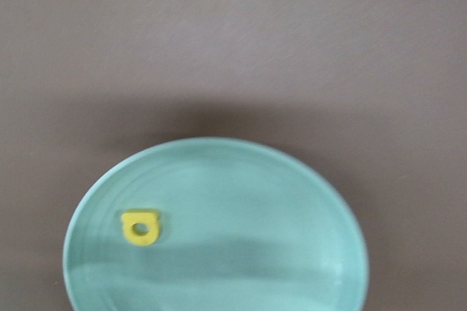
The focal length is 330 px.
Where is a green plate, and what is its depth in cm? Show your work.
Position in the image: (267, 233)
Endpoints: (63, 266), (368, 266)
Span in the image = 368 - 63 = 305 px
Physical span ≈ 19.3 cm
Distance from the camera = focal length * physical span / span in the image = 330 * 19.3 / 305 = 20.9 cm
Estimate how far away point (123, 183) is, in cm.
19.9
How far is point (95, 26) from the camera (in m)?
0.18
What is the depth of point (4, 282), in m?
0.26
